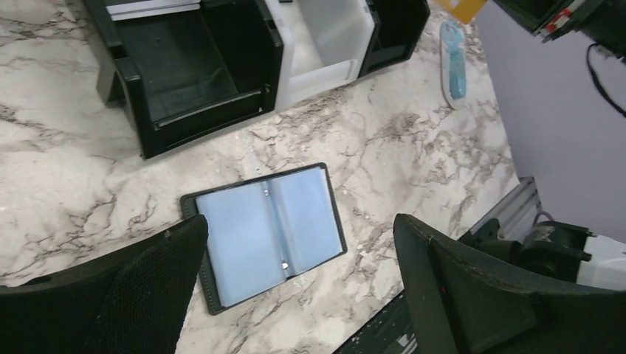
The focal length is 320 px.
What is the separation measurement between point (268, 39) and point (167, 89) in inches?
3.72

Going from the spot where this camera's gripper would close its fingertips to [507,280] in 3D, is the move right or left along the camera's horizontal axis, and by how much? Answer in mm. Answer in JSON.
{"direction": "right", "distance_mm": 50}

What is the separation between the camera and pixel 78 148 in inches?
8.86

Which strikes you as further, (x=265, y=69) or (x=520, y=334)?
(x=265, y=69)

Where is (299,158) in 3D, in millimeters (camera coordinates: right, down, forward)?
(-18, -24, 342)

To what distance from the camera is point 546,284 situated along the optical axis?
6.8cm

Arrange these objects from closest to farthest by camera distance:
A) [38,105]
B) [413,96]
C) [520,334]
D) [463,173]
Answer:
[520,334] < [38,105] < [413,96] < [463,173]

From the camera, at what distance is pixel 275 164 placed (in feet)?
1.060

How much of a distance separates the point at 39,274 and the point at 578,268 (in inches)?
21.25

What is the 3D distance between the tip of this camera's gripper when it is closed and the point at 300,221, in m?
0.173

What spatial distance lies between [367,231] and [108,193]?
0.271 m

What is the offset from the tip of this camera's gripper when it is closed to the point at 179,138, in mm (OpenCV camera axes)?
(-93, -50, 85)

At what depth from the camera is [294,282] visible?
32.0 centimetres

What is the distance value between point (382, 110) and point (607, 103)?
18.18 inches

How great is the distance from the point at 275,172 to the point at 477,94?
48.8cm

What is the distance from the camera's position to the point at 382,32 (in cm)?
43.4

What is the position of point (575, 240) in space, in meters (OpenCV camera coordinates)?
(0.338, 0.077, 0.413)

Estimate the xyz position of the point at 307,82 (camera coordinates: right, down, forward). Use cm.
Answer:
(-0.8, -9.4, 30.6)

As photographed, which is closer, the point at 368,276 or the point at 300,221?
the point at 300,221

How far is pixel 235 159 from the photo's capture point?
29.7 centimetres

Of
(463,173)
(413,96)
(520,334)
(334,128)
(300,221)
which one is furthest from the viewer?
(463,173)

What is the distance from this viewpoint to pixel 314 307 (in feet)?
1.085

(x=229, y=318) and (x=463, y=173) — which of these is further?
(x=463, y=173)

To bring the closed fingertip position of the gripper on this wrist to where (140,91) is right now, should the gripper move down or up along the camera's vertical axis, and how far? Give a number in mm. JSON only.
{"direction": "up", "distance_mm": 71}

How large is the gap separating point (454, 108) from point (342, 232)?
0.343 m

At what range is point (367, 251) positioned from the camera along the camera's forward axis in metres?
0.387

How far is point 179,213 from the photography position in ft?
0.857
